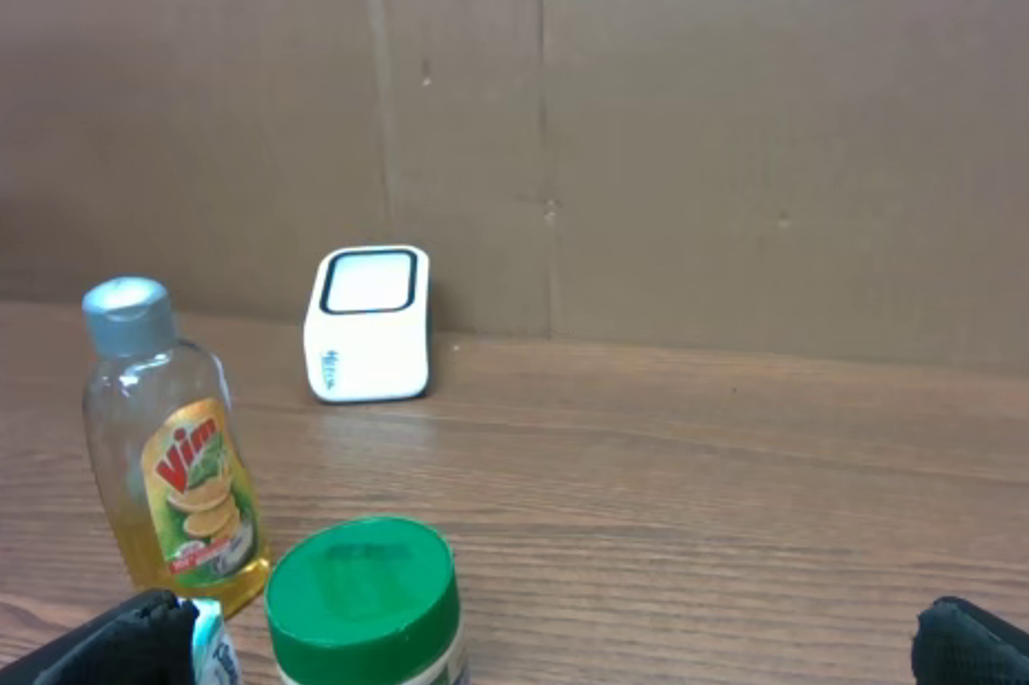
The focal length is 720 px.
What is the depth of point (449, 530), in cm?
40.8
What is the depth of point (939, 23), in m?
0.49
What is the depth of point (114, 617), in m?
0.08
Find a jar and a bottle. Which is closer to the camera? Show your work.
Jar: pixel (364, 595), depth: about 24.6 cm
Bottle: pixel (167, 462), depth: about 30.6 cm
Compare the depths: 24.6 < 30.6
Closer to the camera: jar
